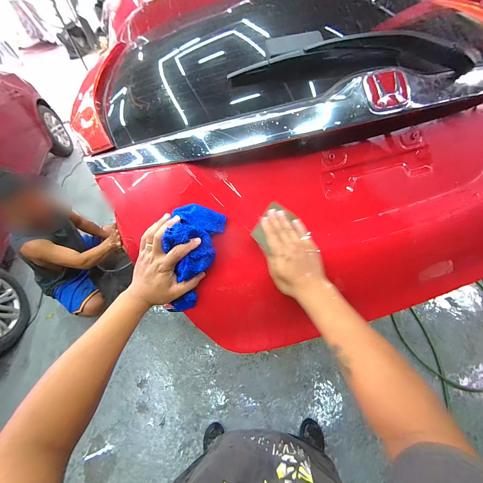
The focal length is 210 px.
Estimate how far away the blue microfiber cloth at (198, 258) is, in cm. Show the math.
Opposite edges: (204, 206), (168, 310)
Real size ≈ 20.6 cm
Size in pixels = √((204 - 168)² + (310 - 206)²) = 110 px
Depth = focal length · real size / size in pixels = 210 · 20.6 / 110 = 39.3 cm
